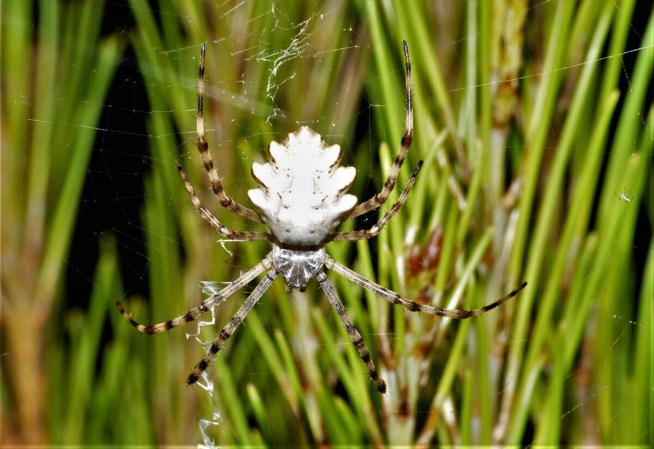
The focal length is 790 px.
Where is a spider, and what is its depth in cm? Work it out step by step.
Location: (302, 227)
Edge pixels: (141, 331), (410, 142)
Size in the image = √((410 − 141)² + (331 − 142)²) = 329 px
Actual size ≈ 4.4 cm
Distance = focal length × actual size / size in the image = 790 × 4.4 / 329 = 10.6 cm
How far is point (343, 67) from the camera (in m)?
0.10
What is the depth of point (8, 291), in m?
0.09
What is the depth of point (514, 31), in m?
0.08
